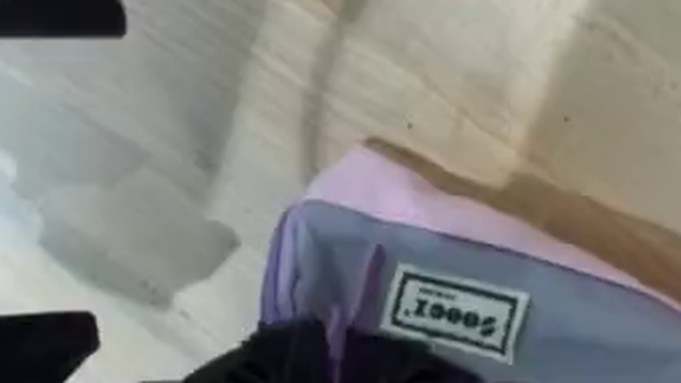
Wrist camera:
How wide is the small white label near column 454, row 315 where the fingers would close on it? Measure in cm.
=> 1.9 cm.
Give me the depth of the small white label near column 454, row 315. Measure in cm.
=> 20.5 cm.
